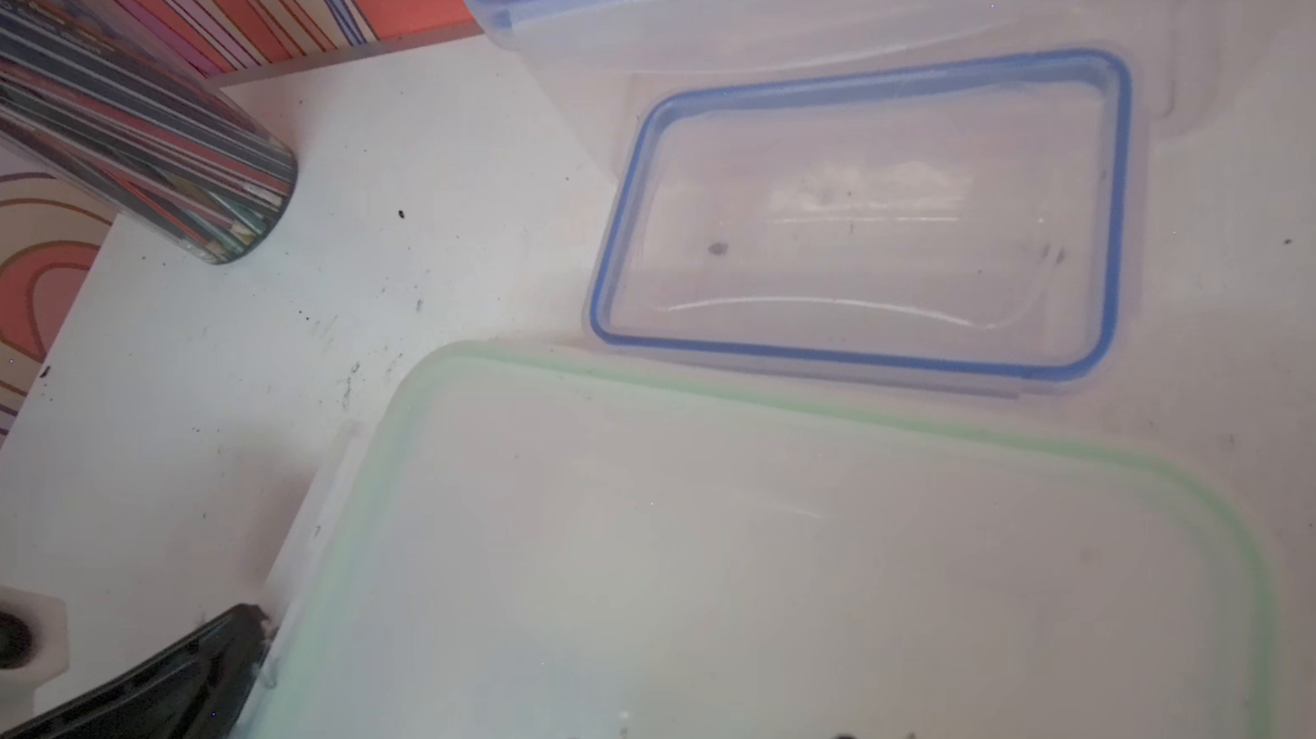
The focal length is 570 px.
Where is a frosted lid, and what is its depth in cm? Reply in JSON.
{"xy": [862, 227], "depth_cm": 20.4}
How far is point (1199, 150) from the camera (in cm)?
17.3
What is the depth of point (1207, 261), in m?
0.163
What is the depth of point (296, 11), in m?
0.388
